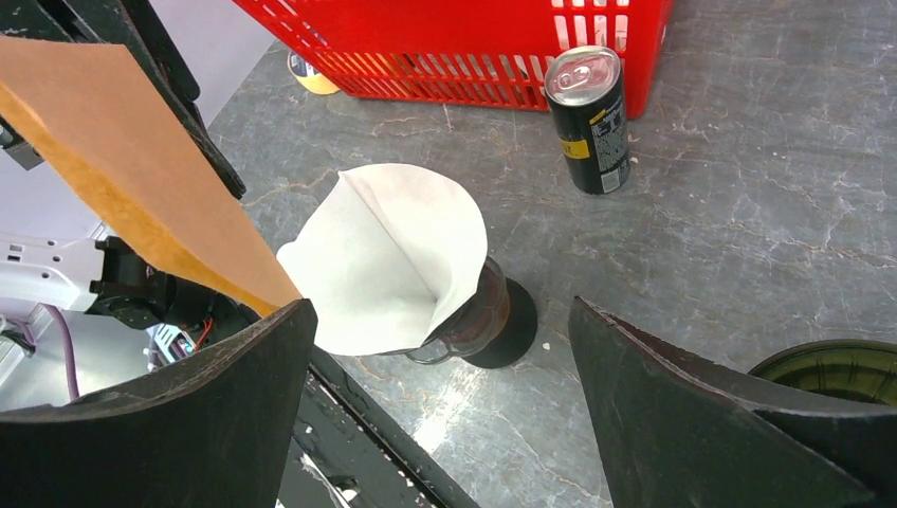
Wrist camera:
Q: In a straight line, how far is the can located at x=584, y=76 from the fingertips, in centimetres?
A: 26
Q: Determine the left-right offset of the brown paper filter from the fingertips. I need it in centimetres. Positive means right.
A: -7
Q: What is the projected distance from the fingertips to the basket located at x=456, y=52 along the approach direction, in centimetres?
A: 34
